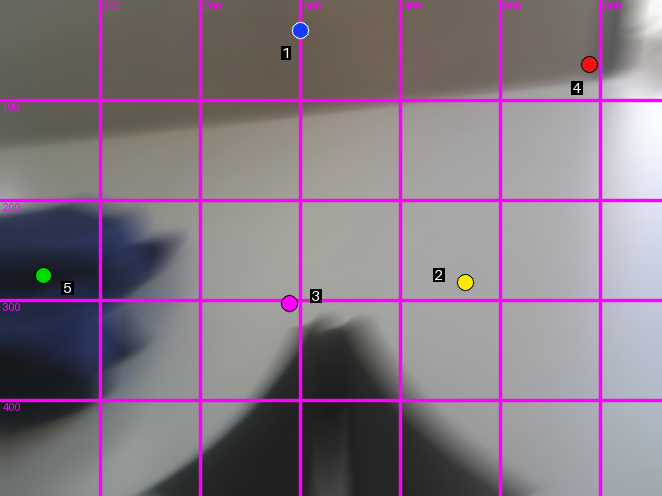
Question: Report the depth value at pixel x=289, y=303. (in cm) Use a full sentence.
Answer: From where the picture was taken, pixel x=289, y=303 is about 39.3 centimetres away.

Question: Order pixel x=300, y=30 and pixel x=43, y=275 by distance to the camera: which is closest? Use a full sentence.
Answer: Of pixel x=43, y=275 and pixel x=300, y=30, the one nearer the lens is pixel x=43, y=275.

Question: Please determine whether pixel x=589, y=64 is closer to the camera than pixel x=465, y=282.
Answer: no

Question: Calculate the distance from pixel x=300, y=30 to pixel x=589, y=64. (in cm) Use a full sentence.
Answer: As the crow flies, pixel x=300, y=30 to pixel x=589, y=64 is 53.1 centimetres.

